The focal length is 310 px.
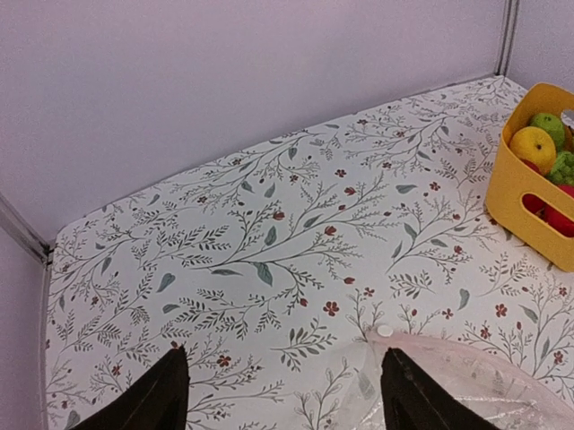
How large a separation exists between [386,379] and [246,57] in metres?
0.46

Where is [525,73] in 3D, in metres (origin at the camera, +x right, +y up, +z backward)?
(0.652, 0.371, -0.591)

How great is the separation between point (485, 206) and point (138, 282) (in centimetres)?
49.1

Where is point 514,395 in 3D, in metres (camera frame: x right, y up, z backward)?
(0.233, -0.187, -0.209)

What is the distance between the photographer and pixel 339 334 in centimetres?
29.5

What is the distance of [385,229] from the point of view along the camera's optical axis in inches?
14.66

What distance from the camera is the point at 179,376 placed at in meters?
0.09

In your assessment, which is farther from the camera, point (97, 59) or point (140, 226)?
point (140, 226)

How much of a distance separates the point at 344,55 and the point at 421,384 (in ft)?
1.74

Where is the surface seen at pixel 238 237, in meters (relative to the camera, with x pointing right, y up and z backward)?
(-0.061, -0.035, -0.399)

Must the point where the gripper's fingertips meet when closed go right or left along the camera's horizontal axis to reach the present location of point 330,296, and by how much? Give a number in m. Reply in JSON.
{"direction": "right", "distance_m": 0.051}

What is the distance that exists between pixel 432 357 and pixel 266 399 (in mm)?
170

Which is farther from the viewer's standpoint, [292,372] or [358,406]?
[292,372]

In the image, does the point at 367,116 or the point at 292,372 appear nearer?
the point at 292,372

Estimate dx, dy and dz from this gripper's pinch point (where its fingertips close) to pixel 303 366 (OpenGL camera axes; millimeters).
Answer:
(19, -104, -184)

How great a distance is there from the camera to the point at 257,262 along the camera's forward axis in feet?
1.21

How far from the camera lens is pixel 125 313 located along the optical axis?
34.3cm

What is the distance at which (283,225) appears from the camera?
0.40m

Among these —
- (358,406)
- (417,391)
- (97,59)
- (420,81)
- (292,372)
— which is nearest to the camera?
(417,391)

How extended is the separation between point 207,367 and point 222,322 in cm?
5.5

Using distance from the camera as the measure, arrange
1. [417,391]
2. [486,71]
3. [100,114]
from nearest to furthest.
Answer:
[417,391], [100,114], [486,71]

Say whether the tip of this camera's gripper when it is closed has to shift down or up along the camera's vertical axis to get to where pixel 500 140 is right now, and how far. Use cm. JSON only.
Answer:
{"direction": "up", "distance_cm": 13.3}

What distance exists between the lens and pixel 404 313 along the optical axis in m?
0.30

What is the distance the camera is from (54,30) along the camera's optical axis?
0.28 metres

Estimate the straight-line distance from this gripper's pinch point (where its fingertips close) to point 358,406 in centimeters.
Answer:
21.1

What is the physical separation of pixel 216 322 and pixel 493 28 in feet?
2.87

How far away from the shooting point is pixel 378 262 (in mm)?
343
